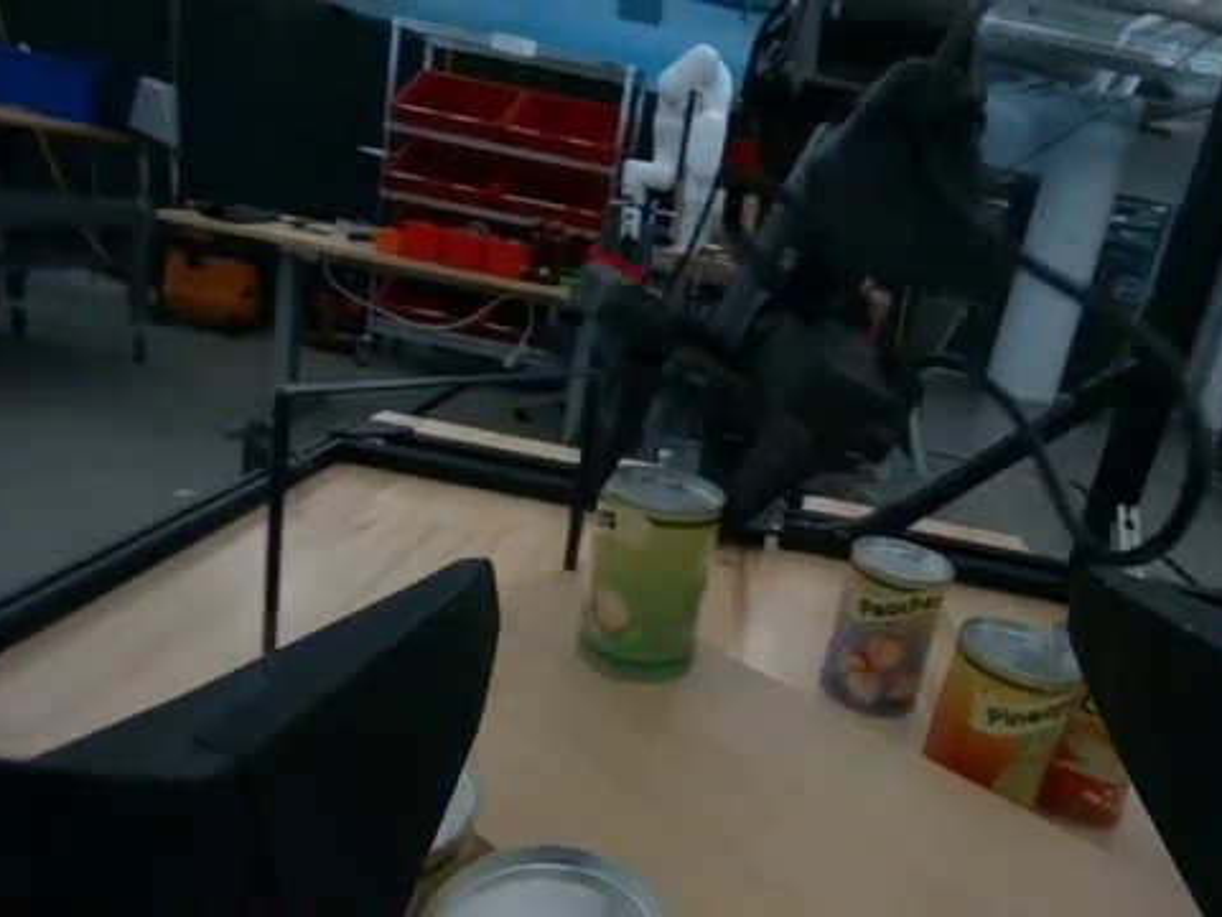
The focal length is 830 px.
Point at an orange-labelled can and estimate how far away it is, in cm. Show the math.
Location: (1009, 691)
Edge pixels: (944, 686), (1062, 725)
Apparent span = √((1062 − 944)² + (725 − 686)²) = 124 px
Physical span ≈ 6.4 cm
Depth = focal length × physical span ÷ apparent span = 830 × 6.4 ÷ 124 = 42.8 cm
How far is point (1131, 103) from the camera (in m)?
5.026
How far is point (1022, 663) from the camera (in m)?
0.434
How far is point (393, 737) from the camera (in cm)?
7.8
